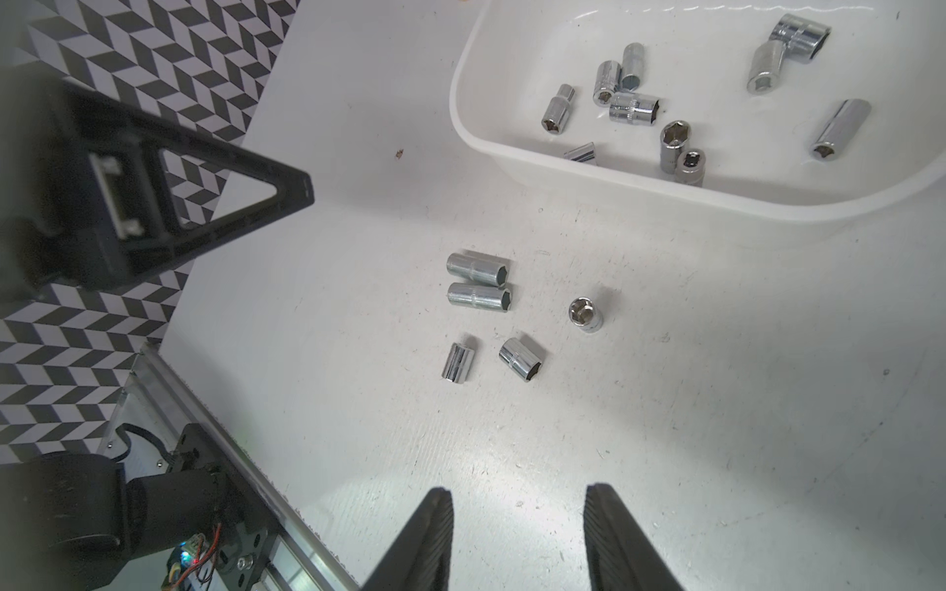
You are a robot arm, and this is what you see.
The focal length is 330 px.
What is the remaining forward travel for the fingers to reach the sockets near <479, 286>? approx. 160 mm
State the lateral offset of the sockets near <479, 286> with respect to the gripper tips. left: 12 mm
